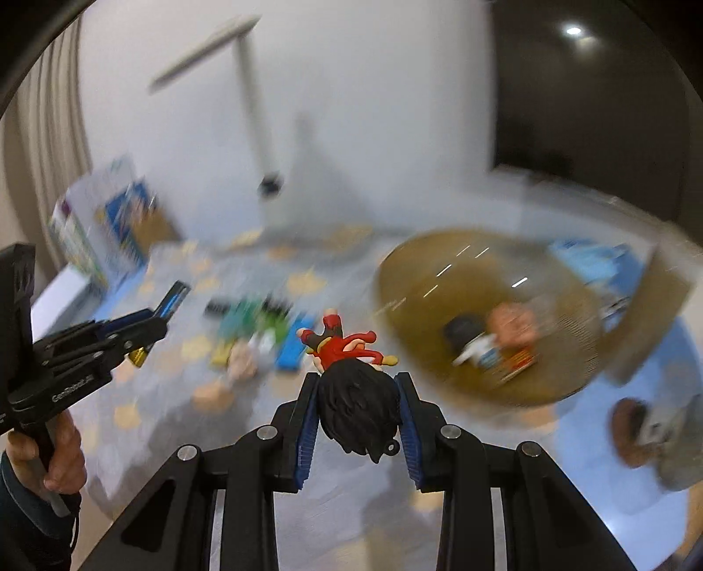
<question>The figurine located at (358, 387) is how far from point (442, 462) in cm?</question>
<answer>4.6 centimeters</answer>
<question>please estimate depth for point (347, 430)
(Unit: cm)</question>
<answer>9.6 centimeters</answer>
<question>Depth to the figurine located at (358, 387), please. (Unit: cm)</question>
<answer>10.3 centimeters</answer>
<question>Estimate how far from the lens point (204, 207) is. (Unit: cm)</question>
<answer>52.5 centimeters</answer>
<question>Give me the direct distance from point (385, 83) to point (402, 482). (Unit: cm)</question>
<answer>51.6 centimeters</answer>
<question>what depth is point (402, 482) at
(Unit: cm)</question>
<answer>19.2 centimeters</answer>
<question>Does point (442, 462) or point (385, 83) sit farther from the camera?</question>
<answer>Point (385, 83)</answer>
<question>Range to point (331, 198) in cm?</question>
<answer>47.4 centimeters</answer>
